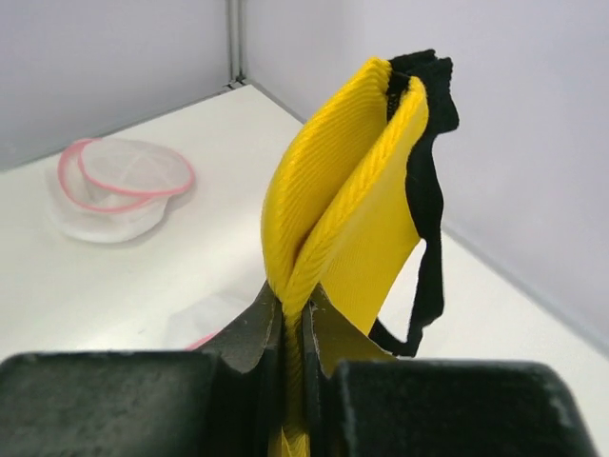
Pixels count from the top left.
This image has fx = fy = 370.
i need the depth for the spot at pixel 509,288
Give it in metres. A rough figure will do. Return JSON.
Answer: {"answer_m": 0.53}
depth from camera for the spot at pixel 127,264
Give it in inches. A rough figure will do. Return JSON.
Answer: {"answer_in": 19}
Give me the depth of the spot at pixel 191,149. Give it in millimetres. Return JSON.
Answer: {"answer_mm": 633}
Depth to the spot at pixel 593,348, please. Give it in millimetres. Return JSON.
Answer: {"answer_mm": 486}
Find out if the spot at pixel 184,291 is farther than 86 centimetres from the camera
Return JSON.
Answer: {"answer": false}
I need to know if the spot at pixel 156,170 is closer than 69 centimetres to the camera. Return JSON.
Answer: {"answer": true}
